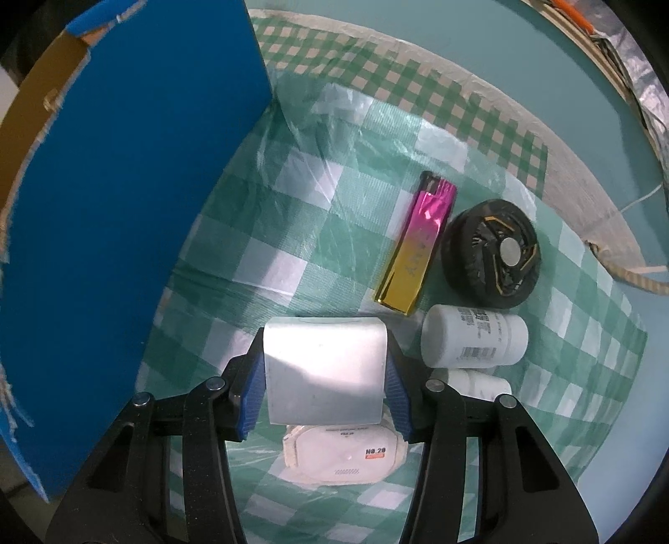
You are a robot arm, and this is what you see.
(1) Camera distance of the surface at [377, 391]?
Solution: 4.1 inches from the camera.
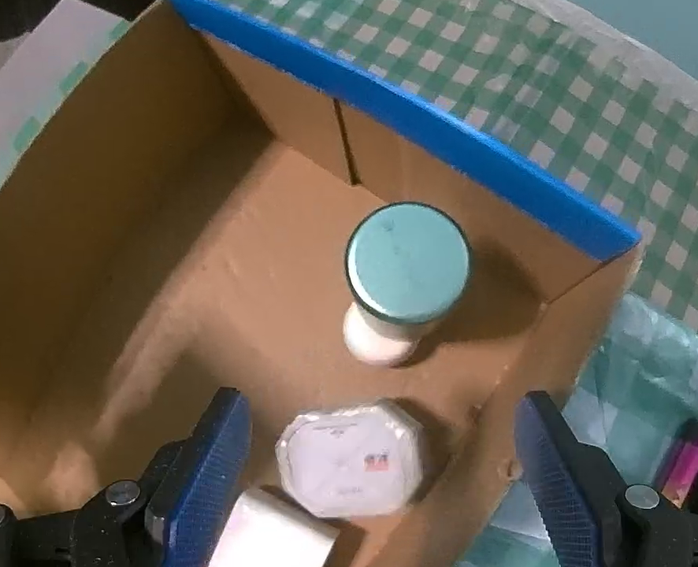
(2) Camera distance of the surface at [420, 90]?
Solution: 26.1 inches from the camera.
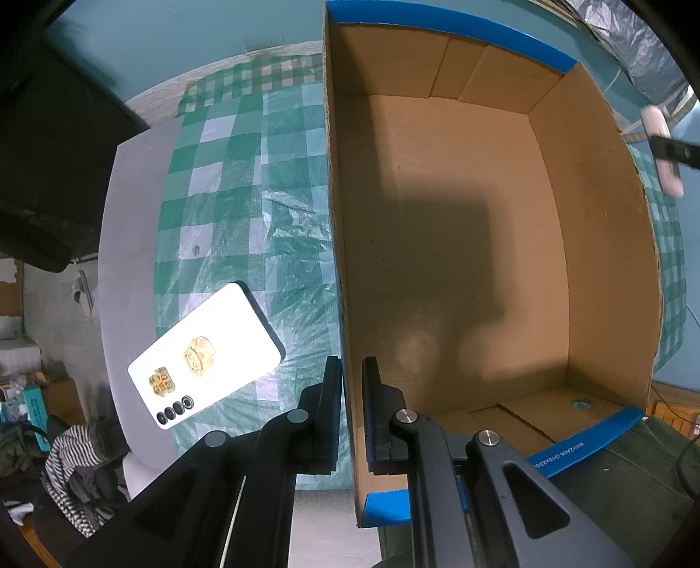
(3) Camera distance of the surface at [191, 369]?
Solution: 7.6 inches from the camera.
